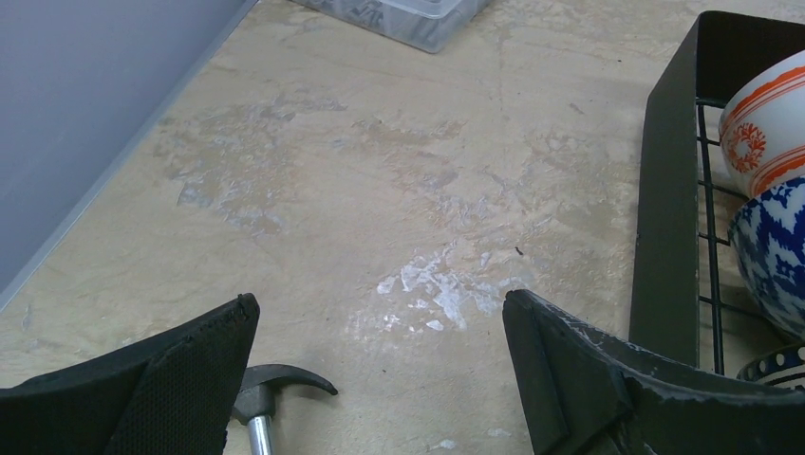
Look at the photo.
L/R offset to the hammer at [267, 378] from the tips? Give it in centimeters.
Left: 5.2cm.

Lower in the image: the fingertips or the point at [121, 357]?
The point at [121, 357].

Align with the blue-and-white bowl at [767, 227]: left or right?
Right.

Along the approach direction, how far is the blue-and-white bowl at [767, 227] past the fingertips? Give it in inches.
0.8in.

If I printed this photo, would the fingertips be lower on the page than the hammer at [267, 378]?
No.

